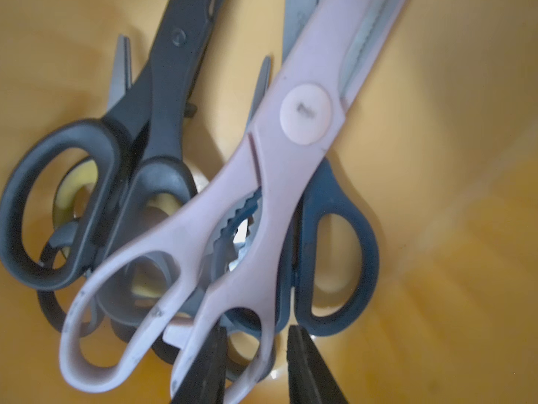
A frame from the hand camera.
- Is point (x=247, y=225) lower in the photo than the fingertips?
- no
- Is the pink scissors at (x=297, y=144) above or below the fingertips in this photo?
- above
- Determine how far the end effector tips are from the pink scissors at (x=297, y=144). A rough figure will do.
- approx. 3 in
